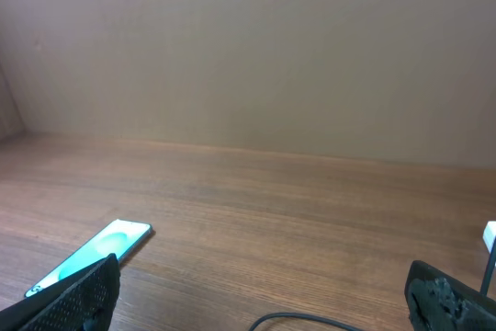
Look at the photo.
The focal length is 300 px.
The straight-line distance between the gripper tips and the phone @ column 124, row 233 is 0.37 meters.
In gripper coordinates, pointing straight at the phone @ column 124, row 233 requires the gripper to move down.
